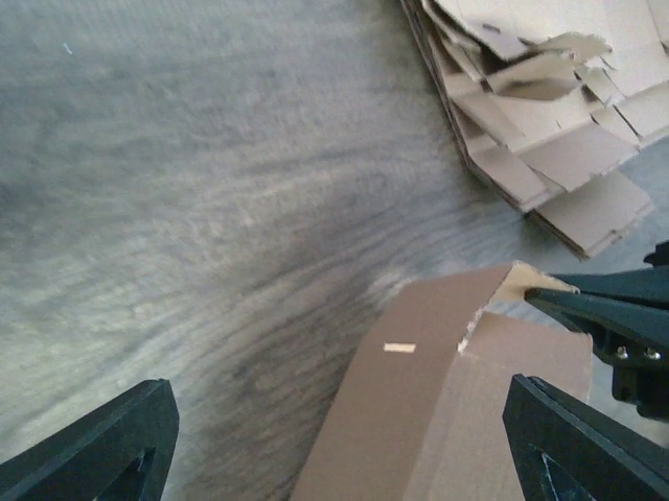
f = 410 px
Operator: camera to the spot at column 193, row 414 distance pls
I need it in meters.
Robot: Around 0.207 m.
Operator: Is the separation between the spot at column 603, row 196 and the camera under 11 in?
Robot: No.
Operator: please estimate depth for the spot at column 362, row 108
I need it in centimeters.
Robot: Around 30.3 cm.
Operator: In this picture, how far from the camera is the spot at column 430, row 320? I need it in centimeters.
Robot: Around 21.2 cm.
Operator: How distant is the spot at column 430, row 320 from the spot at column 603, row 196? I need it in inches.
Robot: Around 12.9 in.
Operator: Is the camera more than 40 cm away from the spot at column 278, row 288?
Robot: No.
